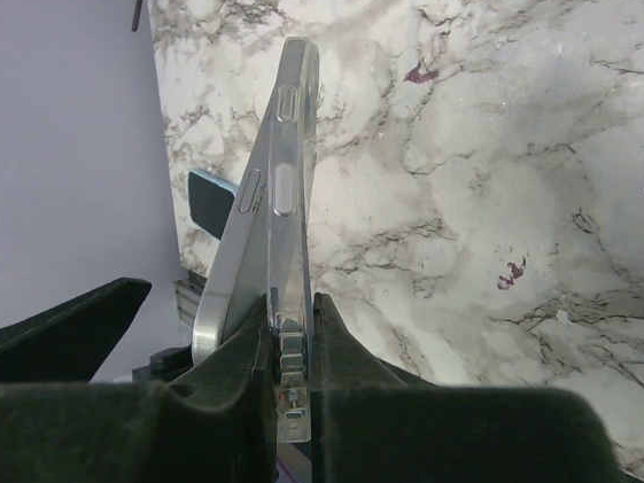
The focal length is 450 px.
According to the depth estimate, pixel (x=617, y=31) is 0.192 m from the camera.
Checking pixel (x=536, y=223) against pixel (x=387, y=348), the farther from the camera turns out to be pixel (x=387, y=348).
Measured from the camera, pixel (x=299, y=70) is 0.167 m away.
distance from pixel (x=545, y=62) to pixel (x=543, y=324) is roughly 0.134 m
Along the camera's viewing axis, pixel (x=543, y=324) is 0.241 m out.
